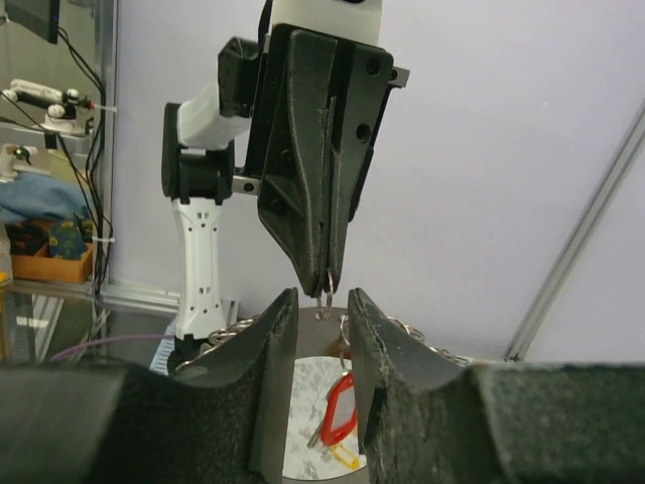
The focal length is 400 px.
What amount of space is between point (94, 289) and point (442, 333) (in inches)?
31.98

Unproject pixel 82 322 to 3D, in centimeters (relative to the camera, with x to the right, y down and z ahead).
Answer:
(-45.9, 14.2, 73.5)

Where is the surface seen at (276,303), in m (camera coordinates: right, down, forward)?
(-0.016, 0.018, 0.126)

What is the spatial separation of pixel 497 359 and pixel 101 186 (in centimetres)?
99.6

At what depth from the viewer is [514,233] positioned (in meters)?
0.896

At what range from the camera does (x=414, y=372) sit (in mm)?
73

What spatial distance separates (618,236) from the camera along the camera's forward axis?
2.674 ft

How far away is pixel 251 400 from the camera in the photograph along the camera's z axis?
0.059 m

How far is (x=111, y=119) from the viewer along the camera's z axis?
700mm

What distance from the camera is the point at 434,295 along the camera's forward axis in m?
0.951

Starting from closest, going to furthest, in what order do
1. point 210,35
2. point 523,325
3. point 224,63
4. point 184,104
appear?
point 224,63 < point 184,104 < point 210,35 < point 523,325

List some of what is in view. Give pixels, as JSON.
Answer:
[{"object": "thin silver wire ring", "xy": [325, 303]}]

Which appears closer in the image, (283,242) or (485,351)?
(283,242)

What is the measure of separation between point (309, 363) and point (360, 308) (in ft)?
2.297

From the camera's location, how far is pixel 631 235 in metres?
0.788

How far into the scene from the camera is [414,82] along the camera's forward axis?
2.415ft

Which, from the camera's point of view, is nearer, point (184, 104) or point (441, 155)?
point (184, 104)

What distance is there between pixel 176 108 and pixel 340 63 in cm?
38.6
